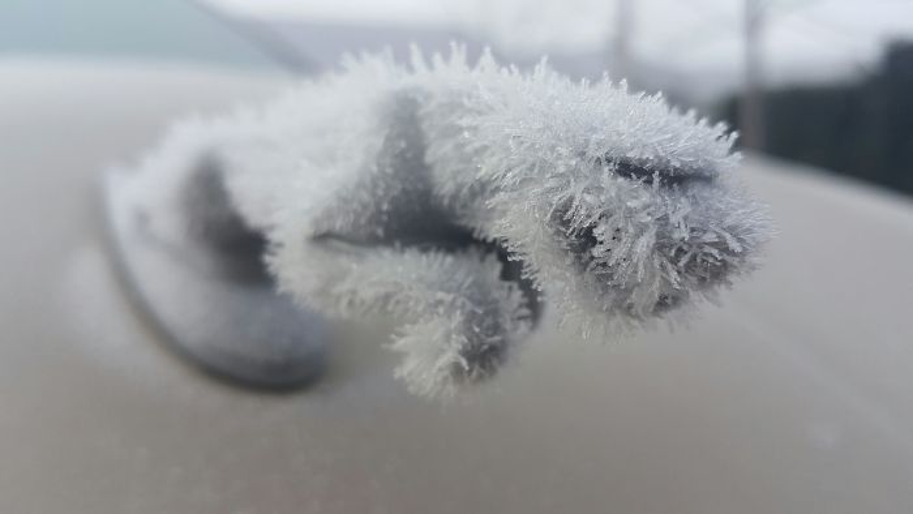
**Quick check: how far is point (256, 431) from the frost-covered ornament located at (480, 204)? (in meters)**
0.067

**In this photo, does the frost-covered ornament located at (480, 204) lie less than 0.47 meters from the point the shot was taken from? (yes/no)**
Yes.

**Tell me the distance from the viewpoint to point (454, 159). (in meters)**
0.239

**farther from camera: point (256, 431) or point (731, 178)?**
point (256, 431)

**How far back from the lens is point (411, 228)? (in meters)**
0.251

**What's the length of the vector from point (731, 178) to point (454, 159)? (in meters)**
0.049

